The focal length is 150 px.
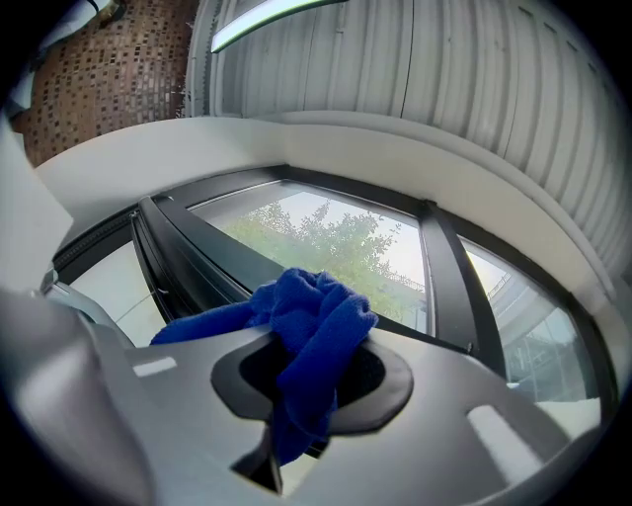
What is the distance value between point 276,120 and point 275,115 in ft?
0.148

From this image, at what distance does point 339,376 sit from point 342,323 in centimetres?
3.1

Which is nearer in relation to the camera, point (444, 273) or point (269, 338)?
point (269, 338)

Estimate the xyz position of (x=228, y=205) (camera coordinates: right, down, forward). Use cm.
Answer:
(-42.2, -21.8, 64.4)

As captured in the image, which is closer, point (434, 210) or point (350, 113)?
point (434, 210)

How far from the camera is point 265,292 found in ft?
0.328

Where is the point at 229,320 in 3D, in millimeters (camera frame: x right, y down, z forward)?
(-63, 52, 95)

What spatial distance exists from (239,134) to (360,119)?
654mm

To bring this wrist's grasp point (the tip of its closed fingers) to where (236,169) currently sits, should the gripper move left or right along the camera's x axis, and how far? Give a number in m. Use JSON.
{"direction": "left", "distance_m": 0.416}

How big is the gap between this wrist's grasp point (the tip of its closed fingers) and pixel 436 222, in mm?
566

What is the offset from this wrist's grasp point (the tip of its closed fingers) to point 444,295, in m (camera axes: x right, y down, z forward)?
(0.275, 0.040, 0.141)

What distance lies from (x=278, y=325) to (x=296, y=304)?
16 mm

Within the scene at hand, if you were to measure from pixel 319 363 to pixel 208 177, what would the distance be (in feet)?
2.625

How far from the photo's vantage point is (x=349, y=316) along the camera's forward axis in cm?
7.2

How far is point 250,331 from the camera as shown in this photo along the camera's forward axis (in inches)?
2.99

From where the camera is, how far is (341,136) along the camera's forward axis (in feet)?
2.341

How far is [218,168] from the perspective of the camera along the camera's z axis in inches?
23.24

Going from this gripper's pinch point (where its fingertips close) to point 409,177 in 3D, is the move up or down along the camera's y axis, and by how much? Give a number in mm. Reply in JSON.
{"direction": "up", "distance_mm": 433}

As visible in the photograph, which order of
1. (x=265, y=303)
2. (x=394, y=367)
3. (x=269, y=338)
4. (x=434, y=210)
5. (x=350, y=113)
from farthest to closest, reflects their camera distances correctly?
1. (x=350, y=113)
2. (x=434, y=210)
3. (x=265, y=303)
4. (x=269, y=338)
5. (x=394, y=367)

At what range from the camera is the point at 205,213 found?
54.5cm

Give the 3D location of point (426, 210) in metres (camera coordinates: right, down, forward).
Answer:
(0.532, -0.195, 0.616)

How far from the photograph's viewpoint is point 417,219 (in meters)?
0.689

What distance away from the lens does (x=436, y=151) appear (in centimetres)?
53.0

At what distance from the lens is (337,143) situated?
74.4 centimetres

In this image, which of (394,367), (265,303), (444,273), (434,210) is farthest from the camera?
(434,210)

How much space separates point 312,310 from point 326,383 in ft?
0.137

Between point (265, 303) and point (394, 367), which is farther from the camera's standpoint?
point (265, 303)
